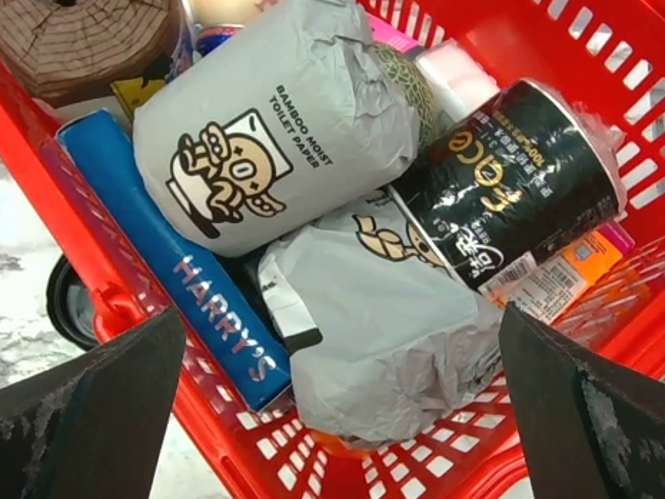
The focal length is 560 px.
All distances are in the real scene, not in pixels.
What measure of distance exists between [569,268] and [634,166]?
7.7cm

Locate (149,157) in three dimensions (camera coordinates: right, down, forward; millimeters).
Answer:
(-90, -45, 281)

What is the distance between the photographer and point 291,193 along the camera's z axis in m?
0.270

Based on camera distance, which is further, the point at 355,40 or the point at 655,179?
the point at 655,179

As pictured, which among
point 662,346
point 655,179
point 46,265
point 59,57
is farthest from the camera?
point 46,265

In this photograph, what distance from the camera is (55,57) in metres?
0.299

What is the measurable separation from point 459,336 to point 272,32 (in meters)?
0.163

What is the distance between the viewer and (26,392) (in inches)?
3.77

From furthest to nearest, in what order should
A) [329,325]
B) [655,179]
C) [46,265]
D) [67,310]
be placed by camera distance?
[46,265] → [67,310] → [655,179] → [329,325]

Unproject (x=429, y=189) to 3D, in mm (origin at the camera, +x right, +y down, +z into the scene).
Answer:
(54, -33, 311)

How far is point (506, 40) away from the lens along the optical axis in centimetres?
38.6

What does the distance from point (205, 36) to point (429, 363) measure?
268 mm

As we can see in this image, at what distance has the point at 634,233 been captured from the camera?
1.224 feet

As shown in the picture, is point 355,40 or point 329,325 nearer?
point 355,40

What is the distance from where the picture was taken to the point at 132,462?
0.390 ft

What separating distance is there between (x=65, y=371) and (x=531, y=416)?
96 millimetres

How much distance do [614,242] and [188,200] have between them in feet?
0.914

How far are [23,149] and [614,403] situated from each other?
26.4 centimetres

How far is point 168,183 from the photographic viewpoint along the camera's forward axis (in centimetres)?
28.0

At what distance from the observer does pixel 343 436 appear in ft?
0.940

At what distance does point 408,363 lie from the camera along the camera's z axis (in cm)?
25.6

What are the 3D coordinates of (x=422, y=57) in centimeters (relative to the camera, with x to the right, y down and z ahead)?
(6.7, -14.2, 41.3)

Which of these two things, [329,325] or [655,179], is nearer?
[329,325]
